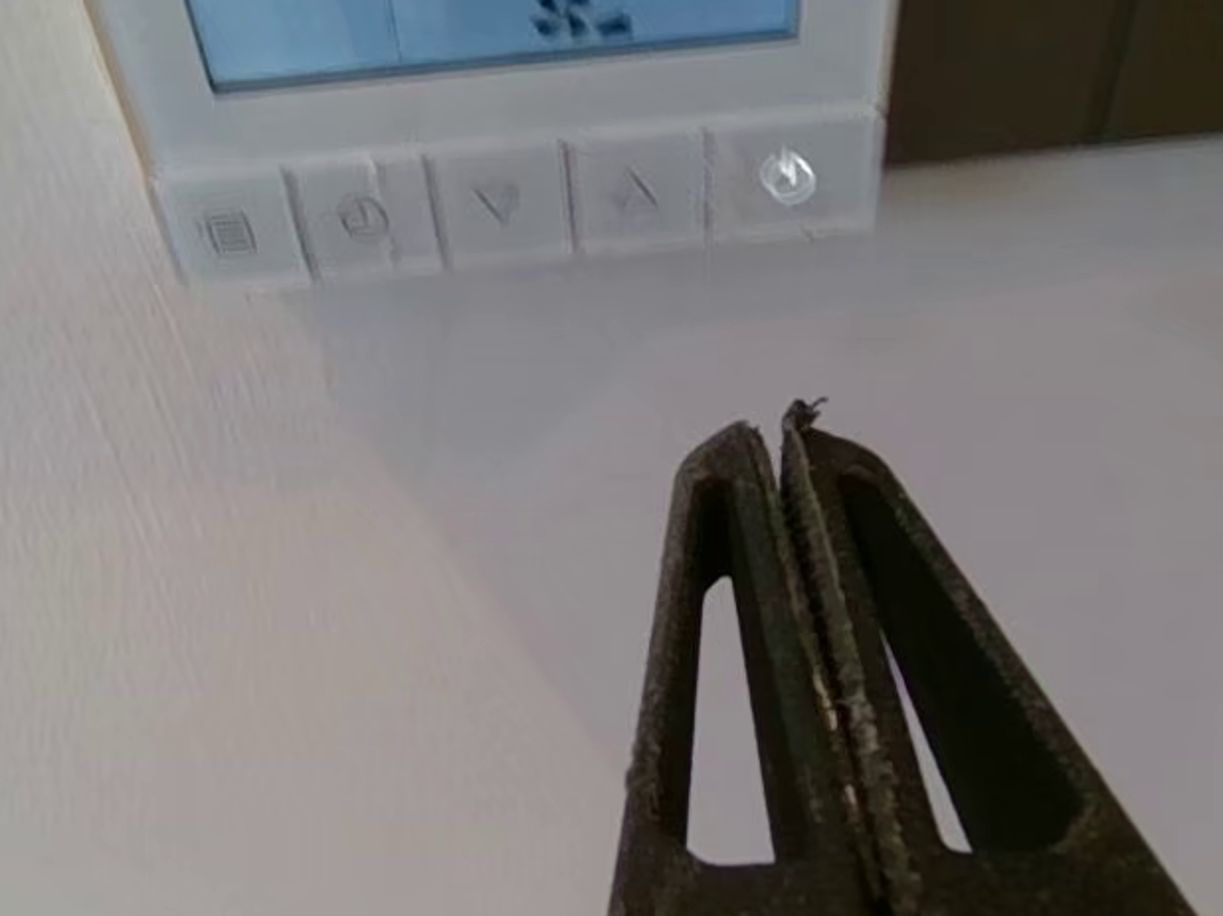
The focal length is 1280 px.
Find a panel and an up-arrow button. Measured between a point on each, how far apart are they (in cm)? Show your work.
Panel: pixel (491, 86), depth ≈ 15.1 cm
Up-arrow button: pixel (634, 192), depth ≈ 16.2 cm
Gap in the image plane ≈ 2.0 cm
Depth gap = 16.2 − 15.1 = 1.1 cm
Distance = √(gap in the image plane² + depth gap²) = √(2.0² + 1.1²) = 2.3 cm
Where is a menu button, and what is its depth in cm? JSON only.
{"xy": [230, 232], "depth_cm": 15.9}
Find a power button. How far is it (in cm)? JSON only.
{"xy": [788, 177], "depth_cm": 16.2}
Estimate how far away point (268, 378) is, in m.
0.197
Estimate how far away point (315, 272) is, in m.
0.165
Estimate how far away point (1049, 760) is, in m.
0.090
